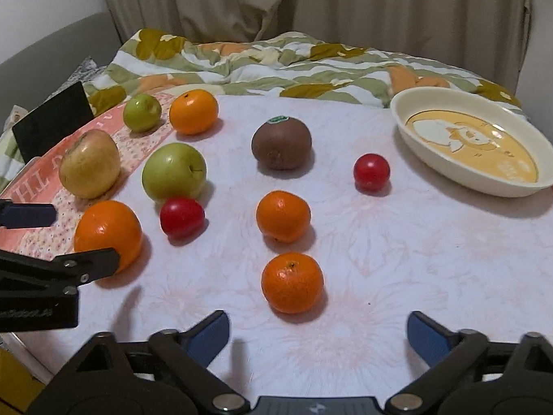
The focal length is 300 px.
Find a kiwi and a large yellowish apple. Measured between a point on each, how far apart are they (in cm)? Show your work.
Kiwi: at (281, 145), depth ≈ 24.3 cm
Large yellowish apple: at (89, 167), depth ≈ 21.9 cm
Offset in the image plane ≈ 18.4 cm
Depth offset = 24.3 − 21.9 = 2.4 cm
Distance = √(offset in the image plane² + depth offset²) = √(18.4² + 2.4²) = 18.6 cm
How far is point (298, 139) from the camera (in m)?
0.24
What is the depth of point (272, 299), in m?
0.17
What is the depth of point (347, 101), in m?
0.66
